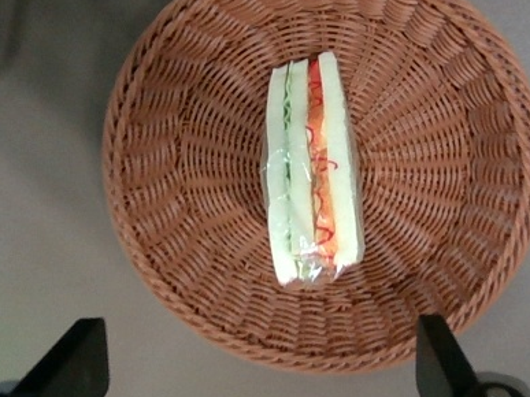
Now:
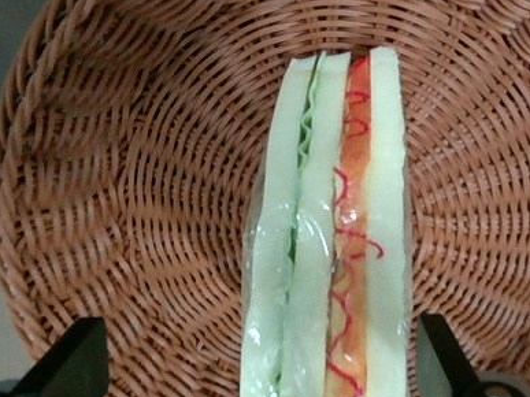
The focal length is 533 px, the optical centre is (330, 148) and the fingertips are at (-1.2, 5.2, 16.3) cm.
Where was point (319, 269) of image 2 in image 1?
[304, 181]
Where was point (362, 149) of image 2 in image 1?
[319, 113]
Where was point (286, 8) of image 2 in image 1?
[265, 38]
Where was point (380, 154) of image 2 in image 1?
[329, 113]
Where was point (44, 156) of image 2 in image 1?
[134, 153]
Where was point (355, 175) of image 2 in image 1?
[317, 128]
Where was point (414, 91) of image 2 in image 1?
[351, 75]
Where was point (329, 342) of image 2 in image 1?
[314, 216]
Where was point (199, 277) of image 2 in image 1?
[239, 219]
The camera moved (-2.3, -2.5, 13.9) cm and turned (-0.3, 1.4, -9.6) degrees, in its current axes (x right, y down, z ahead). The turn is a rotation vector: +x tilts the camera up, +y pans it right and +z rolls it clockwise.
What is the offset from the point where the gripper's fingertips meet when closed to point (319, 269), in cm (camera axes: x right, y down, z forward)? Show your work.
Match in image 1: (304, 181)
Lens distortion: small
Without the rotation = (304, 181) rotated by (0.3, -1.4, 9.6) degrees = (286, 172)
Parallax in y = 172 − 269 = -97 px
Pixels from centre = 172 − 148 = 24 px
Depth = (focal length × move down − pixels from centre × move ahead) / parallax = (533 × (-2.5) − 24 × 13.9) / (-97) = (-1332.5 − 333.6) / (-97) = -1666.1 / (-97) = 17.2 cm
Right of the camera = (x − centre x) × depth / focal length = (319 − 330) × 17.2 / 533 = -0.4 cm
Down from the camera = (y − centre y) × depth / focal length = (269 − 148) × 17.2 / 533 = 3.9 cm
Offset = (right, down, depth) − fingertips = (-0.4, 3.9, 17.2) − (-1.2, 5.2, 16.3) = (0.8, -1.3, 0.9) cm
Between the fingers? maybe
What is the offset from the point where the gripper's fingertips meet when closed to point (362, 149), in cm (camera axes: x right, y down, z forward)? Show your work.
Match in image 1: (319, 113)
Lens distortion: small
Without the rotation = (319, 113) rotated by (0.3, -1.4, 9.6) degrees = (312, 108)
Parallax in x = 312 − 362 = -50 px
Pixels from centre = 312 − 330 = -18 px
Depth = (focal length × move right − pixels from centre × move ahead) / parallax = (533 × (-2.3) − (-18) × 13.9) / (-50) = (-1225.9 − (-250.2)) / (-50) = -975.7 / (-50) = 19.5 cm
Right of the camera = (x − centre x) × depth / focal length = (362 − 330) × 19.5 / 533 = 1.2 cm
Down from the camera = (y − centre y) × depth / focal length = (149 − 148) × 19.5 / 533 = 0.0 cm
Offset = (right, down, depth) − fingertips = (1.2, 0.0, 19.5) − (-1.2, 5.2, 16.3) = (2.4, -5.2, 3.2) cm
Between the fingers? no
